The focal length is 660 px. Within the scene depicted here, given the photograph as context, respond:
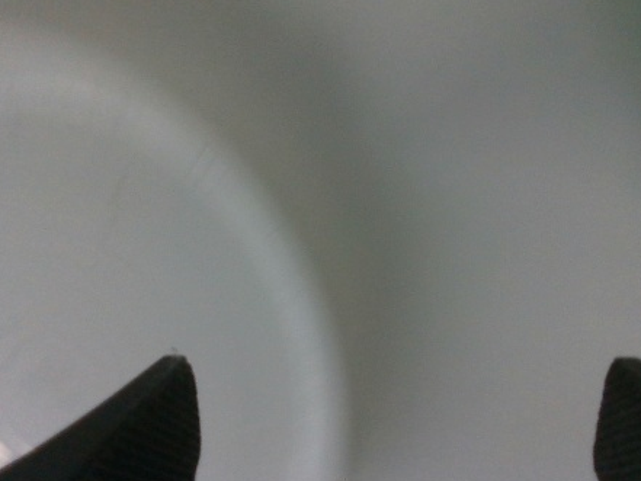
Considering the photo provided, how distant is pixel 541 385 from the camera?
17.3cm

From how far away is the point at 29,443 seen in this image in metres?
0.21

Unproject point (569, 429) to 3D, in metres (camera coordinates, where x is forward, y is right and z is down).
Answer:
(0.176, 0.067, 0.051)

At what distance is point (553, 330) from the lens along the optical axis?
16.8 cm

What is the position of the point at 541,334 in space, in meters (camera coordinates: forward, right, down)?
(0.169, 0.058, 0.025)

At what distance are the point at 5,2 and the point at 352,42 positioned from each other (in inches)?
3.52

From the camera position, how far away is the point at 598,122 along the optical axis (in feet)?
0.49

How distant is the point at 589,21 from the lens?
0.14 metres

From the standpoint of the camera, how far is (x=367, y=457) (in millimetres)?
189

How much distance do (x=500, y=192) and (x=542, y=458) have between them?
77mm

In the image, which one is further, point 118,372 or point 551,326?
point 118,372

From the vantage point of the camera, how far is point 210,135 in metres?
0.17

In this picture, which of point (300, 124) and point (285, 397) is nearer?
point (300, 124)

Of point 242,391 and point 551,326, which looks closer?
point 551,326

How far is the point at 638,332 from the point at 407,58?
9.1 centimetres

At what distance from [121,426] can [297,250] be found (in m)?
0.09

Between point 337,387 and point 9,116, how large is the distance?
0.11 m

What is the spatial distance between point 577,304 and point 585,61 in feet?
0.20

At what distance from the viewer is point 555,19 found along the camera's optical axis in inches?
5.67

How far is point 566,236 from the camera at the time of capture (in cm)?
16.0

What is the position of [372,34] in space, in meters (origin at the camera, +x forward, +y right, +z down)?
(0.153, 0.012, -0.048)
